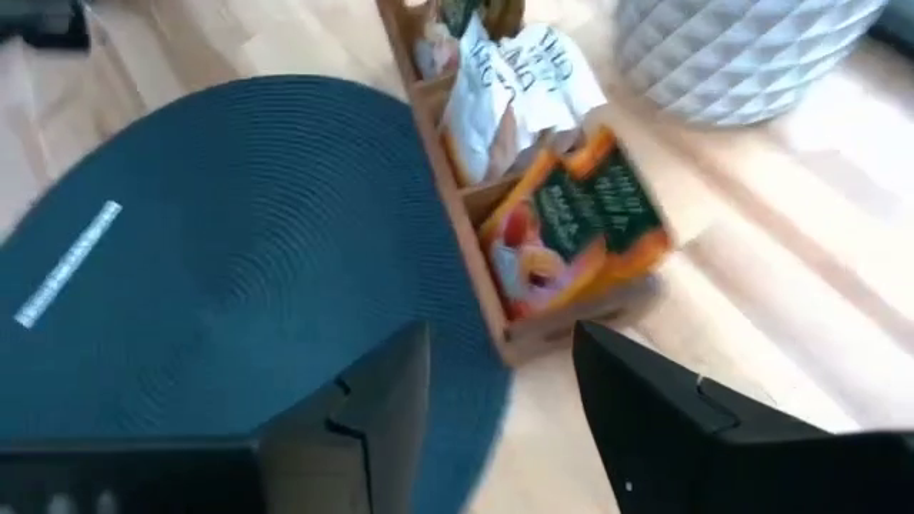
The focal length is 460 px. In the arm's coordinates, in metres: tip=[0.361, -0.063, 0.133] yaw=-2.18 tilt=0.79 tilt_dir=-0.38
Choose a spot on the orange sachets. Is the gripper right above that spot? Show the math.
Orange sachets: at (573, 227)
Spot straight below the gripper: (546, 401)
Gap right in the image ≈ 0.019 m
Gap up in the image ≈ 0.068 m
Image right, in the arm's axes = (cos(yaw), sin(yaw)) = (cos(-2.18), sin(-2.18)) = (-0.572, -0.820)
Image up, in the arm's axes = (-sin(yaw), cos(yaw)) = (0.820, -0.572)
Move = gap right * image right + gap up * image up = 0.019 * (-0.572, -0.820) + 0.068 * (0.820, -0.572) = (0.045, -0.054) m
Goal = tip + move = (0.361, -0.063) + (0.045, -0.054) = (0.406, -0.117) m
Length of the move = sqrt(0.045^2 + (-0.054)^2) = 0.070 m
Lined up (within 0.02 m)? 0.070 >= 0.02, so no
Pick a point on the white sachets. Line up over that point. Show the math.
White sachets: at (509, 86)
Spot straight below the gripper: (546, 401)
Gap right in the image ≈ -0.004 m
Gap up in the image ≈ 0.141 m
Image right, in the arm's axes = (cos(yaw), sin(yaw)) = (cos(-2.18), sin(-2.18)) = (-0.572, -0.820)
Image up, in the arm's axes = (-sin(yaw), cos(yaw)) = (0.820, -0.572)
Move = gap right * image right + gap up * image up = -0.004 * (-0.572, -0.820) + 0.141 * (0.820, -0.572) = (0.118, -0.077) m
Goal = tip + move = (0.361, -0.063) + (0.118, -0.077) = (0.479, -0.140) m
Length of the move = sqrt(0.118^2 + (-0.077)^2) = 0.141 m
Already lined up (within 0.02 m)? 0.141 >= 0.02, so no
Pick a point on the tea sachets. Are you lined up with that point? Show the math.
Tea sachets: at (477, 103)
Spot straight below the gripper: (546, 401)
Gap right in the image ≈ -0.020 m
Gap up in the image ≈ 0.136 m
Image right, in the arm's axes = (cos(yaw), sin(yaw)) = (cos(-2.18), sin(-2.18)) = (-0.572, -0.820)
Image up, in the arm's axes = (-sin(yaw), cos(yaw)) = (0.820, -0.572)
Move = gap right * image right + gap up * image up = -0.020 * (-0.572, -0.820) + 0.136 * (0.820, -0.572) = (0.123, -0.061) m
Goal = tip + move = (0.361, -0.063) + (0.123, -0.061) = (0.484, -0.124) m
Length of the move = sqrt(0.123^2 + (-0.061)^2) = 0.137 m
Lined up (within 0.02 m)? 0.137 >= 0.02, so no
